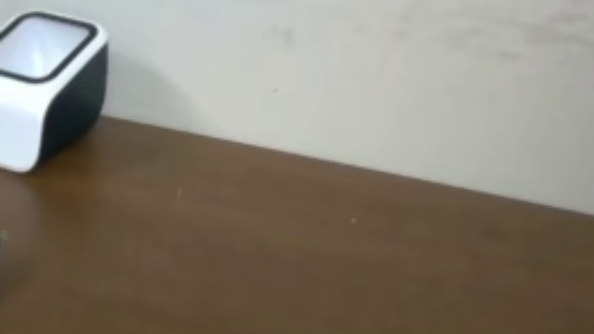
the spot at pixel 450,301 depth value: 18.7 inches
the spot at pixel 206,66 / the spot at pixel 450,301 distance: 11.3 inches
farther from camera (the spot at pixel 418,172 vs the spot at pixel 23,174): The spot at pixel 418,172
